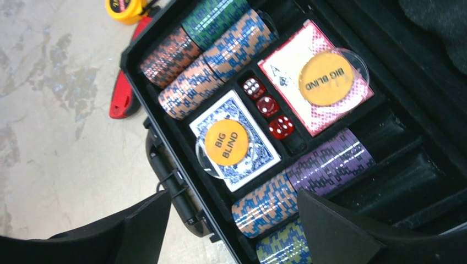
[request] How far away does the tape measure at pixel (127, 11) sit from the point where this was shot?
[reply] The depth of the tape measure at pixel (127, 11) is 31.5 centimetres.
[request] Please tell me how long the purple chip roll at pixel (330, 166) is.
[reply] Judging from the image, the purple chip roll at pixel (330, 166) is about 6.7 centimetres long.
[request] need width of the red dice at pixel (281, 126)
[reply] The span of the red dice at pixel (281, 126) from edge to edge is 2.3 centimetres.
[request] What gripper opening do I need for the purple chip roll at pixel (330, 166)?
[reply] Side to side, the width of the purple chip roll at pixel (330, 166) is about 3.7 centimetres.
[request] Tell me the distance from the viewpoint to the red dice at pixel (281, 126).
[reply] The camera is separated from the red dice at pixel (281, 126) by 23.3 centimetres.
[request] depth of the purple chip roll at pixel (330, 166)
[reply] The distance between the lens and the purple chip roll at pixel (330, 166) is 20.2 centimetres.
